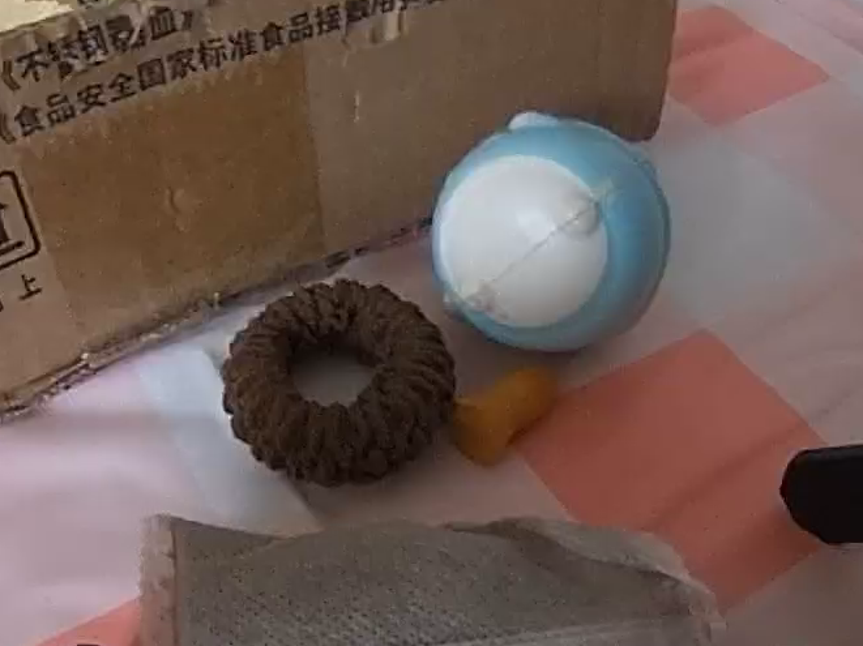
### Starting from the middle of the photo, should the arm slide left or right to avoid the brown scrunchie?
right

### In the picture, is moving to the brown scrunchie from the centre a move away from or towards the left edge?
towards

